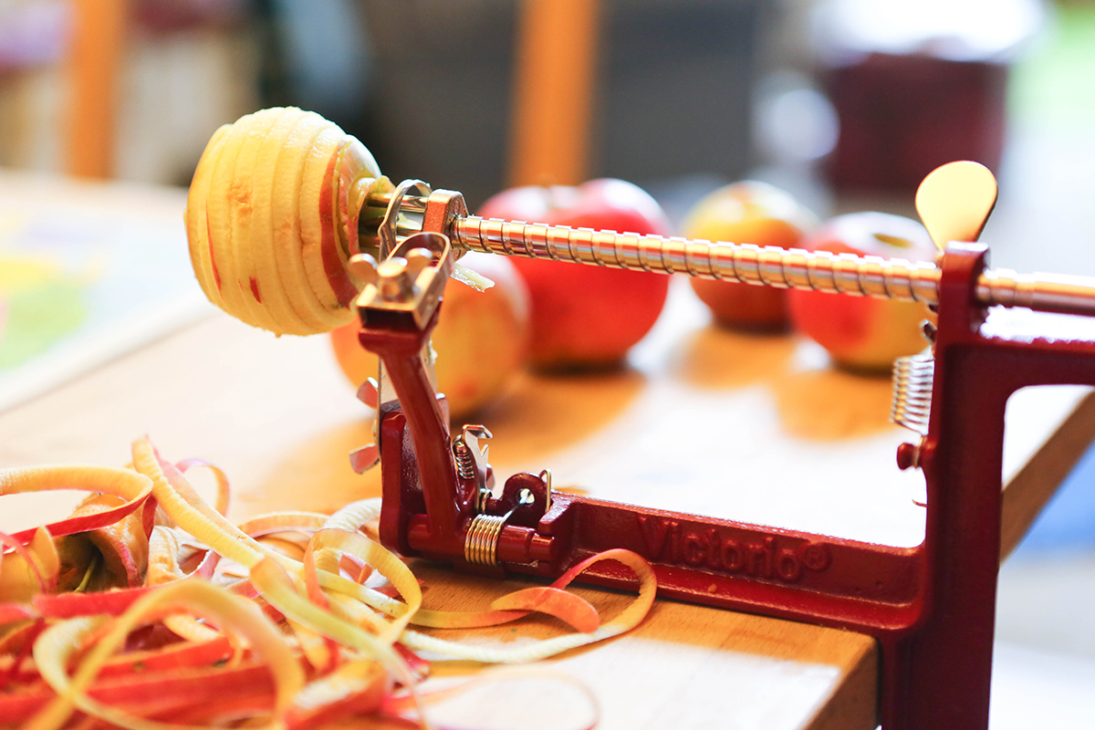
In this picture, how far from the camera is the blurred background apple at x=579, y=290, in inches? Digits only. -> 27.2
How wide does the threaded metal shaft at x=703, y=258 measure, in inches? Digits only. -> 0.4
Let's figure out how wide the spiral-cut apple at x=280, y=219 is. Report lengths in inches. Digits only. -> 2.6
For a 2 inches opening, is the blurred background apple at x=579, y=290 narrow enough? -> nope
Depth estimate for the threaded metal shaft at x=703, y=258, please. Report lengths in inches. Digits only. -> 18.9
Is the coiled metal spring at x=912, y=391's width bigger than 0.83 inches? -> nope
